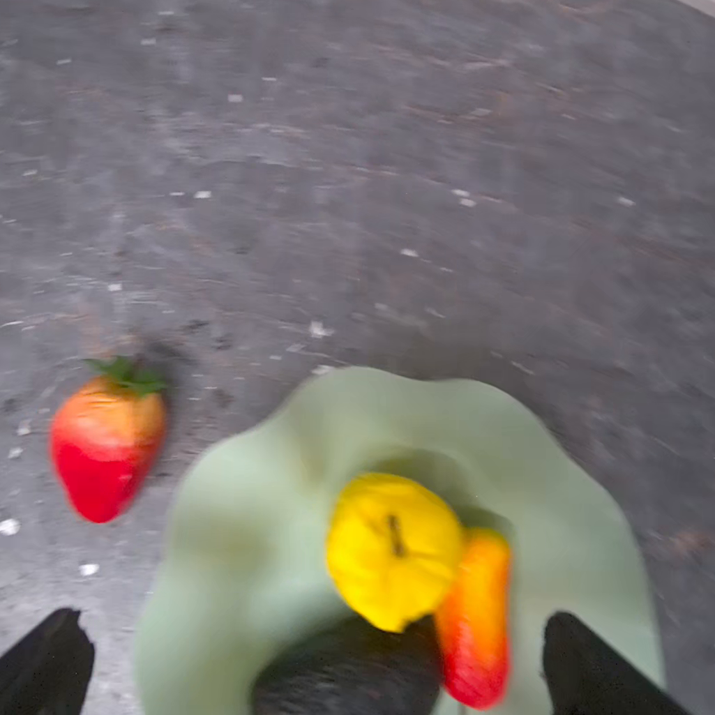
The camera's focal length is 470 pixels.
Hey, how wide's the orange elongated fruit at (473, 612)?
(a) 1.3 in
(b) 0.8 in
a
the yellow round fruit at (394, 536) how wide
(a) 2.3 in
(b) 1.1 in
a
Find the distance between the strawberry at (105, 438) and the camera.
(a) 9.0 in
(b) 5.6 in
a
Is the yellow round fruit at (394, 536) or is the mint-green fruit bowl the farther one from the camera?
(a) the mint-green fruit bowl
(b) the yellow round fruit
a
